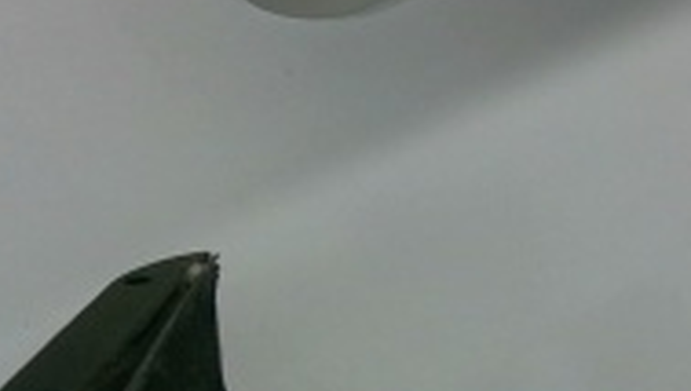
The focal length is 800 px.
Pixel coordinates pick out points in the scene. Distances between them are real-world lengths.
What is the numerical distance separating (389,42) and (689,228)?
0.281ft

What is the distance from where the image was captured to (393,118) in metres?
0.182

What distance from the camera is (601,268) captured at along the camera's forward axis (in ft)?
0.500

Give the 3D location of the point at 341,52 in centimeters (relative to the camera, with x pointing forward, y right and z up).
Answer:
(19.7, 0.0, 3.4)

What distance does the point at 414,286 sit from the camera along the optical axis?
0.150 meters

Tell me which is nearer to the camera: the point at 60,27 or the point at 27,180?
the point at 27,180

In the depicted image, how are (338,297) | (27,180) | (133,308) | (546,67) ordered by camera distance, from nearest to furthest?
1. (133,308)
2. (338,297)
3. (27,180)
4. (546,67)

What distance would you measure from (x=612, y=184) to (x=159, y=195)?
0.095m

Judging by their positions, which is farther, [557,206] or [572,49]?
[572,49]

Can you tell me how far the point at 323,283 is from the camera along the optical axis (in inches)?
5.93

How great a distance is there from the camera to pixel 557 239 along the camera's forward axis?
0.157 meters

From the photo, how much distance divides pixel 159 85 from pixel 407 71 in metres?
0.058

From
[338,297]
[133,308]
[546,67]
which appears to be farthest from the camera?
[546,67]

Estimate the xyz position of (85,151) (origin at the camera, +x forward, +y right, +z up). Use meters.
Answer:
(0.174, -0.053, 0.009)

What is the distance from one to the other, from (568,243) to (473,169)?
0.088ft

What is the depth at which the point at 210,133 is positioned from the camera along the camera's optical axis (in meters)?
0.178

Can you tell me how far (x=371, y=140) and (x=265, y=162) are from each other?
0.024m

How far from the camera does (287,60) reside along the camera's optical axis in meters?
0.195

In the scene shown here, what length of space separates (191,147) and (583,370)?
9.3 centimetres

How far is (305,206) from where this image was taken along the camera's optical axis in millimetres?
164

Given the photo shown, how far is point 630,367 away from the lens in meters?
0.137

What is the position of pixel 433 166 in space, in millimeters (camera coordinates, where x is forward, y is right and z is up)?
(172, 19, 6)

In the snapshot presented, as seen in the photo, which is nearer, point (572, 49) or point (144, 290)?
point (144, 290)
